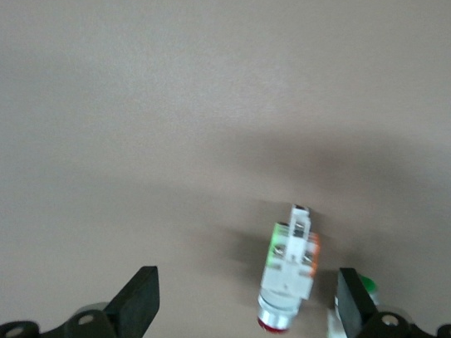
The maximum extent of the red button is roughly nine centimetres.
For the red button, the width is three centimetres.
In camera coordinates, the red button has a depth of twenty centimetres.
